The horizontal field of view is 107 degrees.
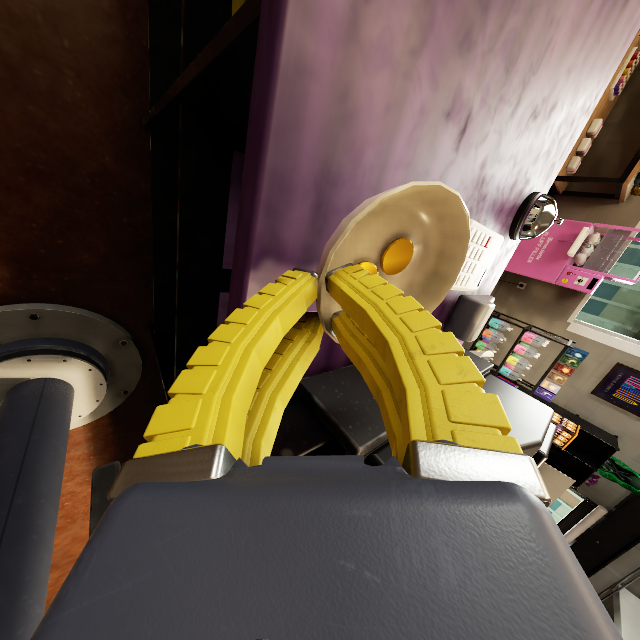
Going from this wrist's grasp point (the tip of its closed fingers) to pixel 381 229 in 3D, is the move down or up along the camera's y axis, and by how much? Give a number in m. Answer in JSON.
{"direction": "up", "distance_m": 0.046}

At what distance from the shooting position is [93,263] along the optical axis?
31.64 inches

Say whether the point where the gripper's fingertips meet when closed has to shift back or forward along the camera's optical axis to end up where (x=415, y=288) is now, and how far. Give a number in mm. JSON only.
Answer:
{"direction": "forward", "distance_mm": 42}

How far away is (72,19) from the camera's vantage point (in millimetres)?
580

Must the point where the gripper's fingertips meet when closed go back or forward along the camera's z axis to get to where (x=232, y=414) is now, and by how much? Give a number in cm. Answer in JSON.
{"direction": "back", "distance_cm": 7.7}

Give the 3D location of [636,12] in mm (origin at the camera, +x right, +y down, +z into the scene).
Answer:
(479, -465, 358)

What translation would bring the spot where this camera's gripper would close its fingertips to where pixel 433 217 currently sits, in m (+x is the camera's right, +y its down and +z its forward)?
(0.069, -0.054, 0.005)

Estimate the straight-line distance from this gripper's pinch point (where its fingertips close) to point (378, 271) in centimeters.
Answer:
5.0

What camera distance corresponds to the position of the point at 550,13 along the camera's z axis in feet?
0.792

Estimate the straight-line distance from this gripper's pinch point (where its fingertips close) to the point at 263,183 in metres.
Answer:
0.085

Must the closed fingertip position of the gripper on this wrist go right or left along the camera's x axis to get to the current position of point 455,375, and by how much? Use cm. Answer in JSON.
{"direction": "right", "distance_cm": 3.6}

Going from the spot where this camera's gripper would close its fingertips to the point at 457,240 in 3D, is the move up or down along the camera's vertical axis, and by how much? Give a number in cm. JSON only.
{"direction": "up", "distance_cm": 4.1}

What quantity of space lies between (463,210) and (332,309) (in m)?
0.097

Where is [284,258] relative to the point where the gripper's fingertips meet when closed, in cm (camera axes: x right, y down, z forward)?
(-3.1, -3.6, 3.8)

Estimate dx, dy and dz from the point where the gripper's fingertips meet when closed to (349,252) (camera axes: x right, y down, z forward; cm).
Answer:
(1.5, -3.1, 0.3)

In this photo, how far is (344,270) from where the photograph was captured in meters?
0.127

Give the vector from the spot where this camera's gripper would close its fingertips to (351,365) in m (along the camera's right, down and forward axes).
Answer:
(0.038, 0.071, 0.164)

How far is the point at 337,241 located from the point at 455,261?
100mm

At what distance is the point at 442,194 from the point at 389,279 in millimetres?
64

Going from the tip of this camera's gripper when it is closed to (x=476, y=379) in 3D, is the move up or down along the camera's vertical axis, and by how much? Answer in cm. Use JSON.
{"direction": "down", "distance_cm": 2.8}
